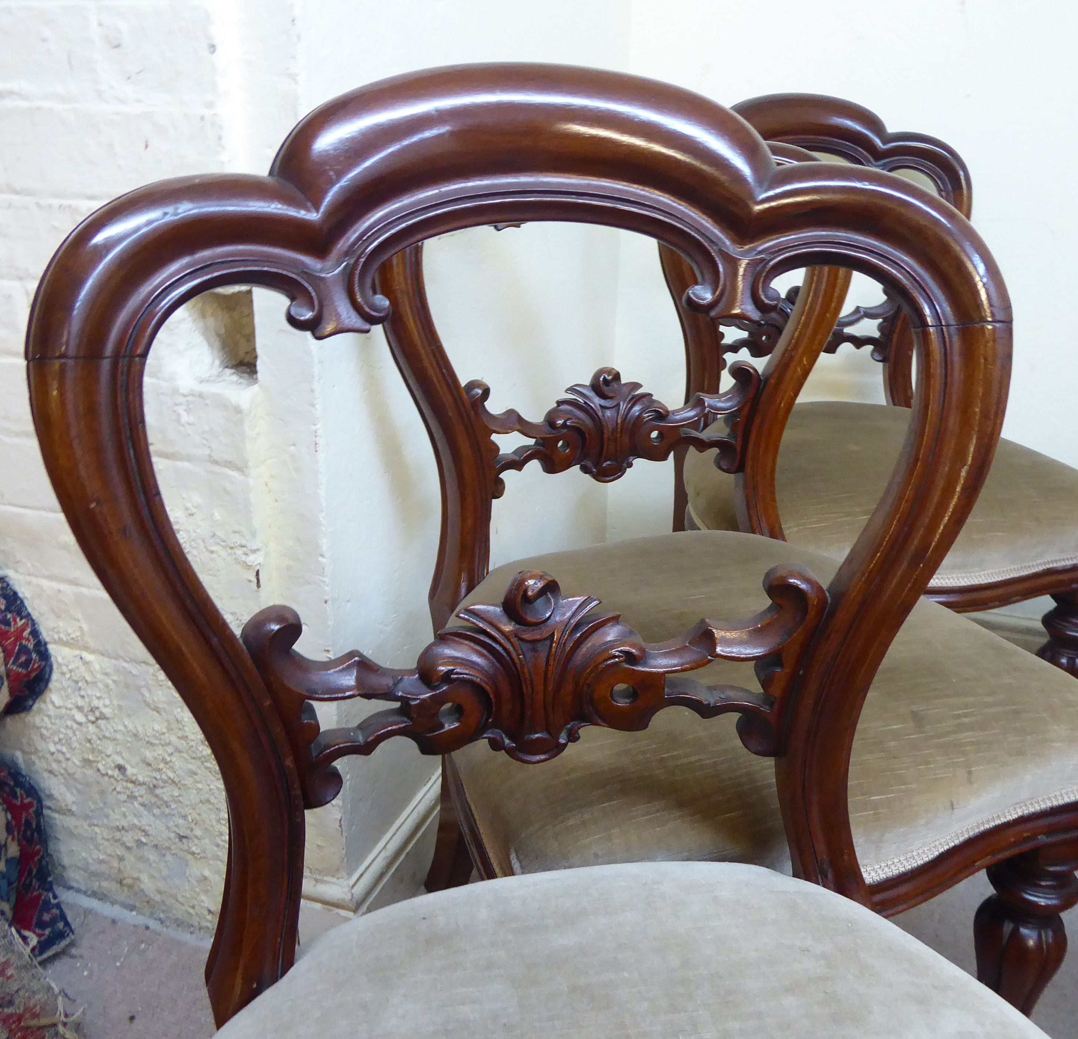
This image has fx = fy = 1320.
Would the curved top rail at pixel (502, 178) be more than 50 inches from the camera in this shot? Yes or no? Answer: no
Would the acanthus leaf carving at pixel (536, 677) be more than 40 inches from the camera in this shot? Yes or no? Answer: no
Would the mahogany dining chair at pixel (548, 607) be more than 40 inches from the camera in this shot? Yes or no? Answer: no
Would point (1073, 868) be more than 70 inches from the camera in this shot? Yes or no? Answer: no
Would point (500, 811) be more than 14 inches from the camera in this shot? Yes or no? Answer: yes
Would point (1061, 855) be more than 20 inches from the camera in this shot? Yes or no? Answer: yes
